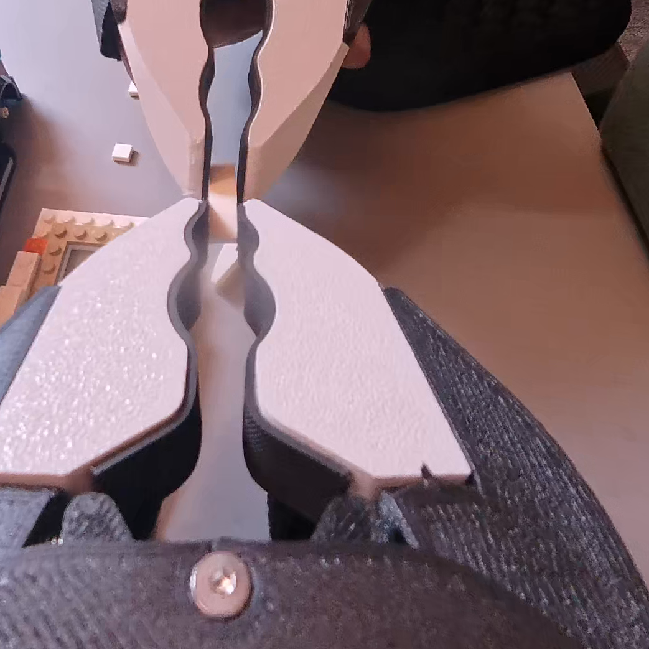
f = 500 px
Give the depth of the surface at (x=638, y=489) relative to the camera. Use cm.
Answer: 18.7 centimetres
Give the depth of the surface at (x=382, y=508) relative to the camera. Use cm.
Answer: 6.9 centimetres
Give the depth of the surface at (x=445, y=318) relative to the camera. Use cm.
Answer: 19.9 centimetres
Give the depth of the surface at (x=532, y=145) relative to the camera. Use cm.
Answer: 24.0 centimetres
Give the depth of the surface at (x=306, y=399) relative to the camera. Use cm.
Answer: 7.7 centimetres
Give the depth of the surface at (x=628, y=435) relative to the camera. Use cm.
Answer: 19.3 centimetres
